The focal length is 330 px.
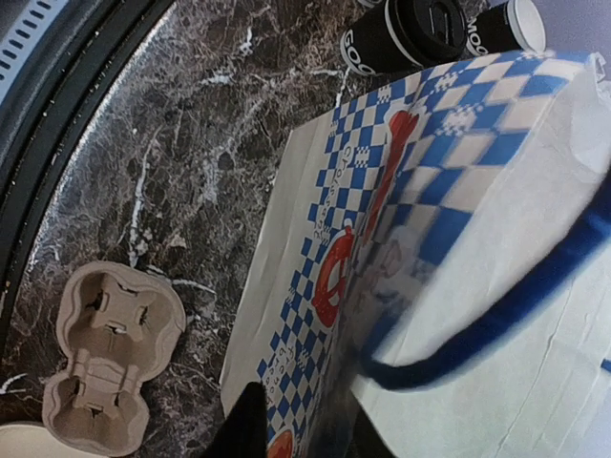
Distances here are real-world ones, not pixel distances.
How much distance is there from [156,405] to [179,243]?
188mm

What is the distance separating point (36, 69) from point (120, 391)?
298 millimetres

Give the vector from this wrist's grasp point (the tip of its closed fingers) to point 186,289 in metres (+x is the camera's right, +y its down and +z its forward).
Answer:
(-0.106, 0.005, 0.204)

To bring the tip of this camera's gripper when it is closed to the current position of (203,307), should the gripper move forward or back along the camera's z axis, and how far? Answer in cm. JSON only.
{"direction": "forward", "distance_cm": 21.4}

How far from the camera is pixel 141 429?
0.257m

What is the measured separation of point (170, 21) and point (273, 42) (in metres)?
0.103

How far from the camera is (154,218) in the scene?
0.274 metres

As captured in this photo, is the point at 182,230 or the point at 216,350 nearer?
the point at 182,230

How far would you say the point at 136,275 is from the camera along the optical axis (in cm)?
23.5

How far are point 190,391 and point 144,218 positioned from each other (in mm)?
194

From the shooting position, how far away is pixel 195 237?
29.3 centimetres

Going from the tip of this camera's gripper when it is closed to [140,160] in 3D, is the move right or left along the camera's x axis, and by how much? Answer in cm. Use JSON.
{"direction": "left", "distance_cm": 13.7}

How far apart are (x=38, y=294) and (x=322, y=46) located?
1.237 ft

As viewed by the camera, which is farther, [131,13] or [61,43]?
[131,13]

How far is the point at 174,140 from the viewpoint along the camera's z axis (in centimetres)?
27.0

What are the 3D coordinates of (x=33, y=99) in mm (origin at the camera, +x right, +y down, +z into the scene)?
(-229, -113, 205)

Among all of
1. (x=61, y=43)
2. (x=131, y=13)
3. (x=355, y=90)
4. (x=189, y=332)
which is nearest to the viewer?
(x=61, y=43)

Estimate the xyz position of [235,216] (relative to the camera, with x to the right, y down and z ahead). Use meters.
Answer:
(-0.058, -0.013, 0.306)

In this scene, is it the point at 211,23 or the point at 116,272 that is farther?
the point at 211,23

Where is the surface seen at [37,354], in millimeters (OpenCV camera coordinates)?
(-259, 125, 240)

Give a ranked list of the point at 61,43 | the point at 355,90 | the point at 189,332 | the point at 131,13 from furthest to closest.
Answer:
the point at 355,90 → the point at 189,332 → the point at 131,13 → the point at 61,43

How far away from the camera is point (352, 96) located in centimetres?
33.5

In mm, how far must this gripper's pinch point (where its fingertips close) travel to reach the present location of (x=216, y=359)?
259

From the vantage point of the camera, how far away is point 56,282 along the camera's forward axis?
243mm

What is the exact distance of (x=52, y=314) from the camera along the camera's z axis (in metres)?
0.243

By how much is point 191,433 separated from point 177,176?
296mm

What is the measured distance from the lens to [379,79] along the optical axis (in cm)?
34.5
